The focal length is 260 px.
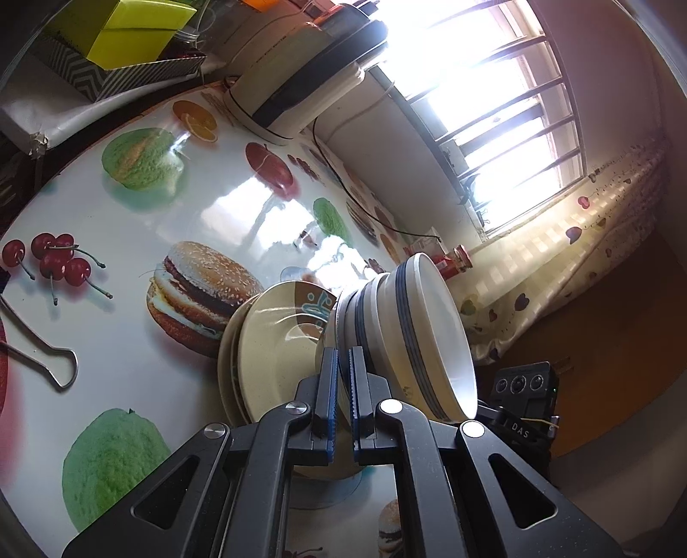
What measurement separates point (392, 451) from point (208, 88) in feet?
1.503

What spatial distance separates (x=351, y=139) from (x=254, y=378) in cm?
60.8

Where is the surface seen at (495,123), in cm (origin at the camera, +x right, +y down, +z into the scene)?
(48.1, -51.3, 59.8)

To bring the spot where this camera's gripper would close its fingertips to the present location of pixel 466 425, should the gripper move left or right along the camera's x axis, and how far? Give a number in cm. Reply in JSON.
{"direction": "right", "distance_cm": 3.9}

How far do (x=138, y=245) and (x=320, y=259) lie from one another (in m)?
0.203

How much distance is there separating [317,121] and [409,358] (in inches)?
23.52

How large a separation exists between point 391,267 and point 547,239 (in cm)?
58.2

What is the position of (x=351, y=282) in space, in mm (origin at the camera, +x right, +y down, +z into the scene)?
(13, -7, 339)

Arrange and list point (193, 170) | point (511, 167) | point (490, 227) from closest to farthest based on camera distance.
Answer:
point (193, 170) < point (511, 167) < point (490, 227)

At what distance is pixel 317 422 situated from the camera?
0.245 feet

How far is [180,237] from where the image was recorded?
16.4 cm

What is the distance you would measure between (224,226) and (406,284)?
0.162 meters

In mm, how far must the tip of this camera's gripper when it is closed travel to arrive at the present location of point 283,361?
54

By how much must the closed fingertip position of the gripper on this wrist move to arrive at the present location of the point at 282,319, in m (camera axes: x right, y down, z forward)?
(-0.040, -0.013, 0.046)

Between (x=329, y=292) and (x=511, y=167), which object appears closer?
(x=329, y=292)

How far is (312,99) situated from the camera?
0.982 feet

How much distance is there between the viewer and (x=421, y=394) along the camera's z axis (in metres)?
0.113

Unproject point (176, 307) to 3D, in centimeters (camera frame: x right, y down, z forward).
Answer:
(-10.4, 1.2, 14.2)

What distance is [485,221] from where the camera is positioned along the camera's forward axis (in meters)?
0.821

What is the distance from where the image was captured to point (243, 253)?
21.0cm

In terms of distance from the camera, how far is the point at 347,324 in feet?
0.449

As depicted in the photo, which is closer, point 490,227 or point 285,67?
point 285,67

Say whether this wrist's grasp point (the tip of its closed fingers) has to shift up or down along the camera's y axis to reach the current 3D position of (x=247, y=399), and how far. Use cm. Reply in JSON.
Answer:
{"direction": "down", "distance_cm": 2.2}

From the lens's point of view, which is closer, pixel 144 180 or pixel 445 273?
pixel 144 180

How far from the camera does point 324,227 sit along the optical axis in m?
0.351

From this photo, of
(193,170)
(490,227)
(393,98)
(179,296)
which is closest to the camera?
(179,296)

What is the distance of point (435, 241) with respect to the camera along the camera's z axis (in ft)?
2.143
